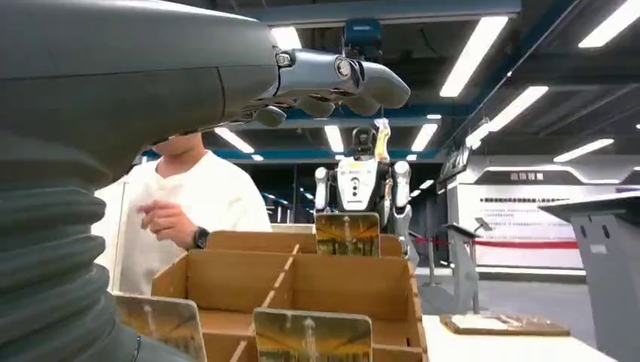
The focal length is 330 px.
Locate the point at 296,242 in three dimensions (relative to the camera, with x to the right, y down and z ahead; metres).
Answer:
(-0.022, 0.056, 0.309)

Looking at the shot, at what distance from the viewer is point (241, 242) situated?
318 millimetres

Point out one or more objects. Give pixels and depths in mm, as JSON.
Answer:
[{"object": "box", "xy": [250, 283], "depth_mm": 284}]

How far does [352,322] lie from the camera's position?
0.457 feet

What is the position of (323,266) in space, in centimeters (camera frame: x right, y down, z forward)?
(0.3, 7.1, 27.7)

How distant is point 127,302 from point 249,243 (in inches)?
6.28

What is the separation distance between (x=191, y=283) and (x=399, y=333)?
0.183 m

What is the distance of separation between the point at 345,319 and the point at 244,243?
0.197 meters

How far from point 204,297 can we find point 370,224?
0.526 ft

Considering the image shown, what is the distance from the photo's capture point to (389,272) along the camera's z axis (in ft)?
0.872

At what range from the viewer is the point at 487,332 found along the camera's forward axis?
0.450 m

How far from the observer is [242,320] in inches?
10.47

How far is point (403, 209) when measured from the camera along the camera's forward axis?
1.967 meters

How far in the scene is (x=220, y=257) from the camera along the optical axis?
29.1 cm

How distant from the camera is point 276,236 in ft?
1.029
